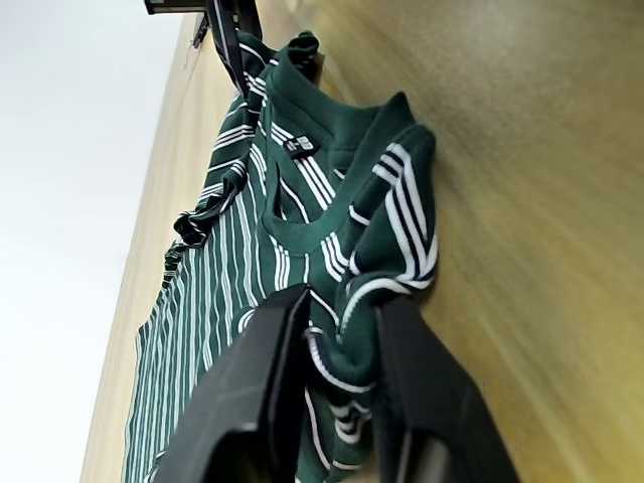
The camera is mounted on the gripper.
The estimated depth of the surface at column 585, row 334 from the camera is 7 cm.
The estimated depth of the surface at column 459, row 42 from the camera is 12 cm.
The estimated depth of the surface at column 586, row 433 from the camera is 7 cm.
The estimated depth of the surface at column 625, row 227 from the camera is 7 cm.
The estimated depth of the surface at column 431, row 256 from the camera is 9 cm.
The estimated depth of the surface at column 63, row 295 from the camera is 68 cm.
